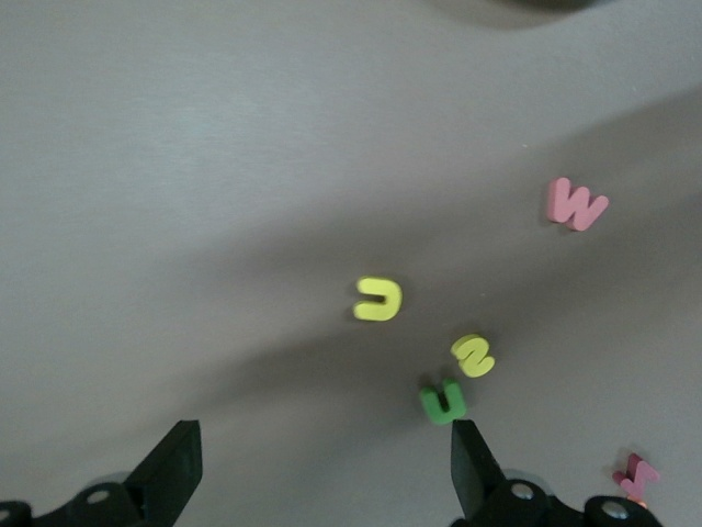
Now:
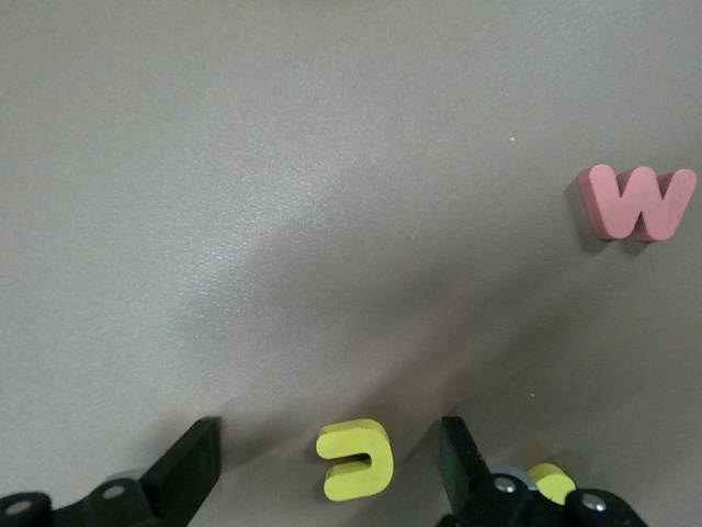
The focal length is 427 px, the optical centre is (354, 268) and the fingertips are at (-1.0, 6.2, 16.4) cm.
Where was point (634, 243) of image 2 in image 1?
[565, 228]
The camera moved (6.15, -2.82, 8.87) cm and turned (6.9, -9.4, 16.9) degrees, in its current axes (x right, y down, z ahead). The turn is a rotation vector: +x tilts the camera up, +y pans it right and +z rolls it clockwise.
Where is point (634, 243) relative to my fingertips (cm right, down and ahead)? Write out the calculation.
In image 1: (565, 228)
Lens distortion: small
Without the rotation = (565, 228) rotated by (-6.9, 9.4, -16.9) degrees = (640, 202)
Shift in y = 202 - 243 = -41 px
Pixels from centre = 202 - 268 = -66 px
Depth = (focal length * move down - pixels from centre * move ahead) / shift = (427 * (-2.82) - (-66) * 8.87) / (-41) = (-1204.14 - (-585.42)) / (-41) = -618.72 / (-41) = 15.1 cm
Right of the camera ≈ 10.1 cm
Down from the camera ≈ -0.9 cm
From the fingertips = (right, down, depth) - fingertips = (10.1, -0.9, 15.1) - (-1.0, 6.2, 16.4) = (11.1, -7.1, -1.3) cm
Is that point where the fingertips would close? no
